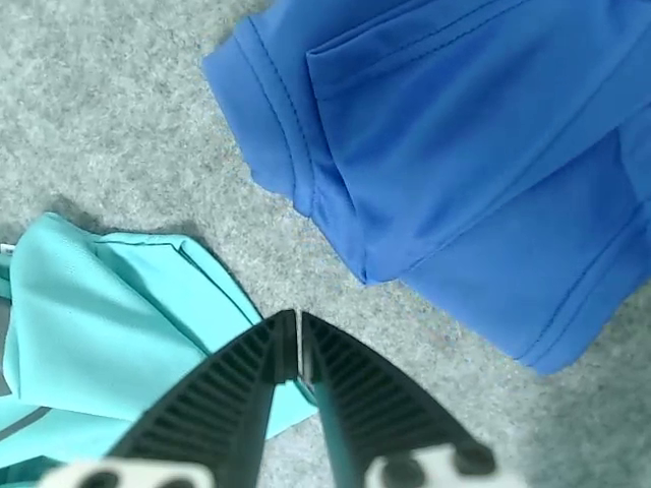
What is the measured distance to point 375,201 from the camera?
0.18m

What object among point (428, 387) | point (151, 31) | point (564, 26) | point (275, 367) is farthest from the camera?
point (428, 387)

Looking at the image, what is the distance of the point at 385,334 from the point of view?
0.22 metres

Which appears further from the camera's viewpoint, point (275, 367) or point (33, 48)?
point (33, 48)

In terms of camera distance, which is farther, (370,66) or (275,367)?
(370,66)

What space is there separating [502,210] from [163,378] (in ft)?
0.55

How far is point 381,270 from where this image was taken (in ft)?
0.63

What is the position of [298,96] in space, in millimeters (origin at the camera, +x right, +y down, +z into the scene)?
(-9, -56, 172)

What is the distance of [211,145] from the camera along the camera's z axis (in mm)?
203

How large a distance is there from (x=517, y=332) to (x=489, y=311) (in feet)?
0.05

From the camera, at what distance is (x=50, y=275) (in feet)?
0.65

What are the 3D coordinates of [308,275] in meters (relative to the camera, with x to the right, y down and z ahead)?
(-0.007, 0.014, 0.214)

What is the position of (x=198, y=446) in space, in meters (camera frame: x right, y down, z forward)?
(-0.022, 0.036, 0.082)

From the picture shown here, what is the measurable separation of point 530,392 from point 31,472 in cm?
24.6

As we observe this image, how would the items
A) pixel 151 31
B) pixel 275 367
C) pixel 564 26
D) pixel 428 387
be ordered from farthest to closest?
pixel 428 387
pixel 151 31
pixel 564 26
pixel 275 367

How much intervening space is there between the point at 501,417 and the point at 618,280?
8.1 centimetres

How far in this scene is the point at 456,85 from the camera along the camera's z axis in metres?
0.18

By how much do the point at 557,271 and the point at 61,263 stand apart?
0.703 feet

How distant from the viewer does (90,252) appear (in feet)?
0.68

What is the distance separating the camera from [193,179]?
20.8cm

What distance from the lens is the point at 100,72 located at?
0.658 feet

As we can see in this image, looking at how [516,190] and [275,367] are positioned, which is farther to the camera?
[516,190]

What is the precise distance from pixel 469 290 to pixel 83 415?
0.596ft
